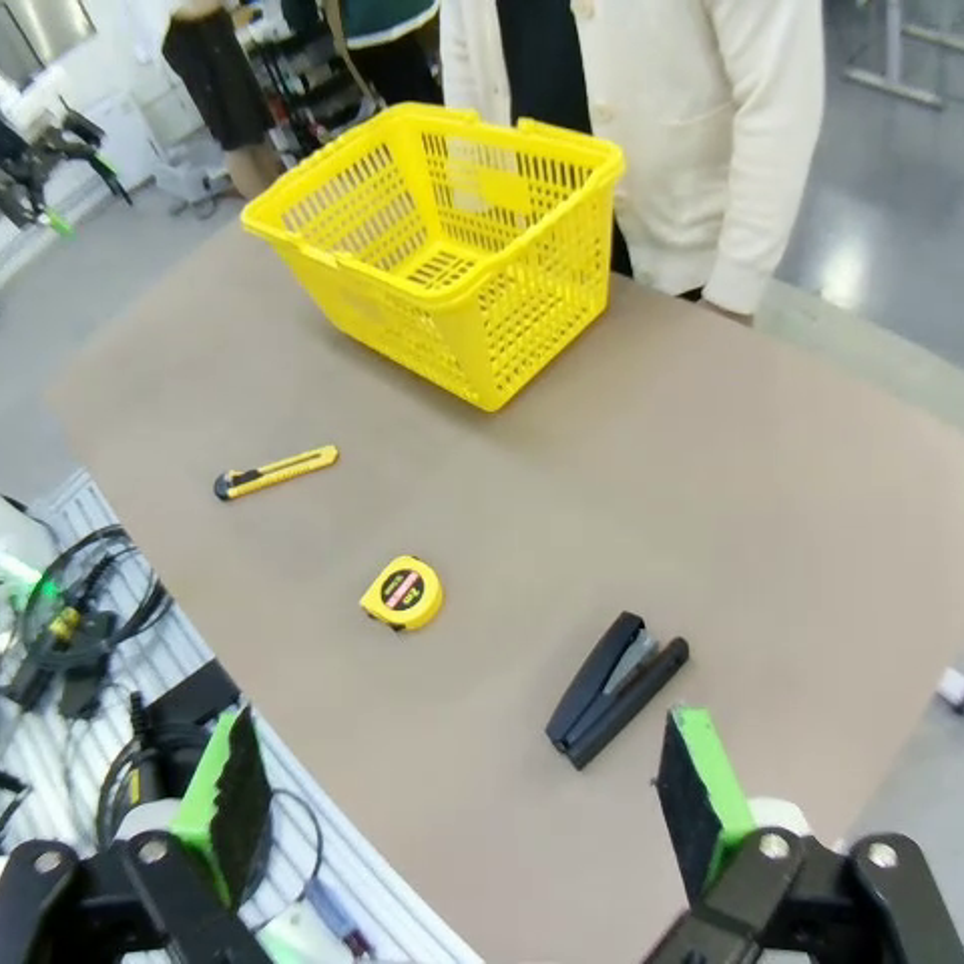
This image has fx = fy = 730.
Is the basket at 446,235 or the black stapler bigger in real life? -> The basket.
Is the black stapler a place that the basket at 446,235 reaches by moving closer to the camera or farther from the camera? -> Closer.
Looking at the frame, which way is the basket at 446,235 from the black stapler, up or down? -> Up.
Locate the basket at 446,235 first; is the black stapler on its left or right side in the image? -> Right.
